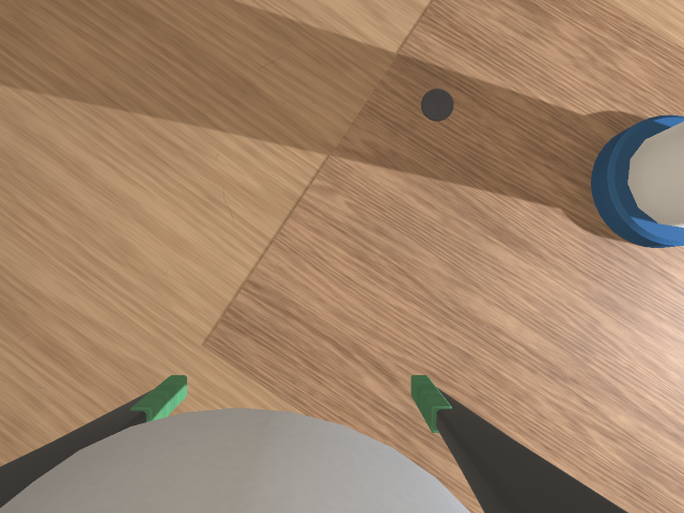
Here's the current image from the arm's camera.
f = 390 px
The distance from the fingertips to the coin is 223 mm.
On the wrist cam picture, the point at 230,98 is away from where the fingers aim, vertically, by 162 mm up.
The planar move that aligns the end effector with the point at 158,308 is 107 mm left and 11 mm up.
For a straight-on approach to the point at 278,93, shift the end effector 25 mm left and 166 mm up.
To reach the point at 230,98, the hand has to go left.
